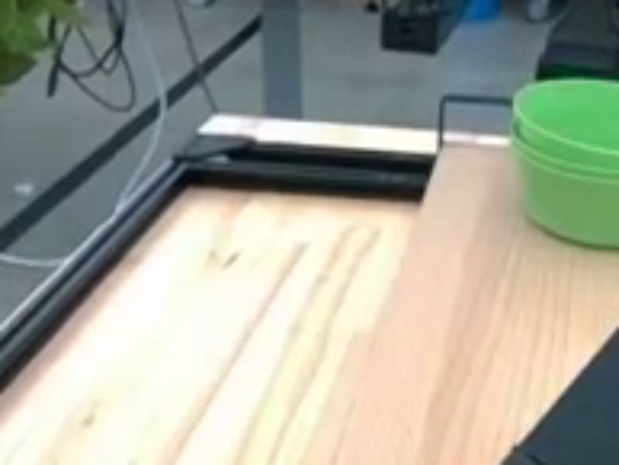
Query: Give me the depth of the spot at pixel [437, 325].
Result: The camera is 19.5 inches from the spot at pixel [437, 325].
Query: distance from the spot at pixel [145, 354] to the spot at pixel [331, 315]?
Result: Roughly 5.1 inches.
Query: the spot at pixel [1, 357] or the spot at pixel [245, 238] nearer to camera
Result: I'd say the spot at pixel [1, 357].
